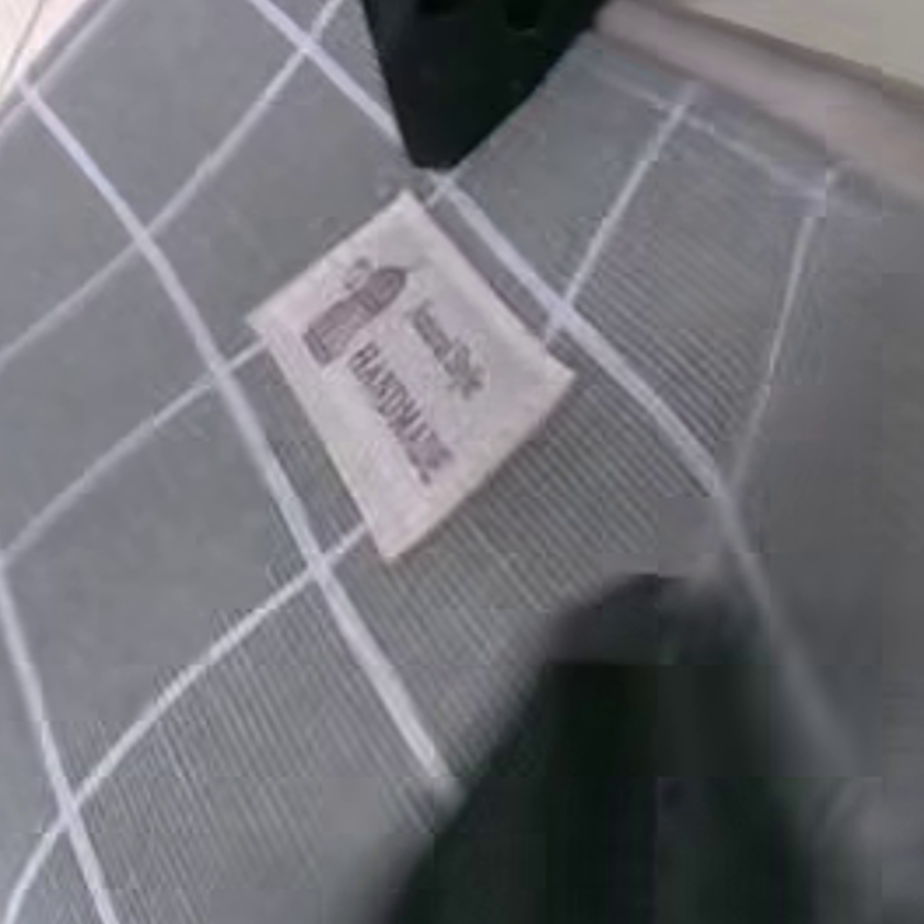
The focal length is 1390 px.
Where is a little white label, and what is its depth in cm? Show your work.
Position in the image: (421, 383)
Edge pixels: (324, 438), (491, 294)
Apparent size = sqrt((491 - 324)^2 + (438 - 294)^2) = 221 px
True size: about 2.2 cm
Distance from the camera = focal length * true size / apparent size = 1390 * 2.2 / 221 = 13.8 cm
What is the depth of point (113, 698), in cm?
13.6
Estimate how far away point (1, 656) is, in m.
0.15
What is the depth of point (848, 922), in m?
0.07
